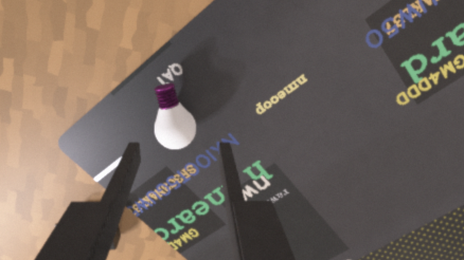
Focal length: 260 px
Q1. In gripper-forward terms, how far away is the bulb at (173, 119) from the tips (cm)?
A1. 3.6 cm

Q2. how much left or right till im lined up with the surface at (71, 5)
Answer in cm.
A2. Left by 8.9 cm

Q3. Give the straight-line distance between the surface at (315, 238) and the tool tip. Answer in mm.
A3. 211 mm

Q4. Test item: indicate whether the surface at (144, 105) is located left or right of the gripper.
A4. Left

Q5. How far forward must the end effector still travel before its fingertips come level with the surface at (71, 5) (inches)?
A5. 2.8 in

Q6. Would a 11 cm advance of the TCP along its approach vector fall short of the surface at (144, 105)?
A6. No

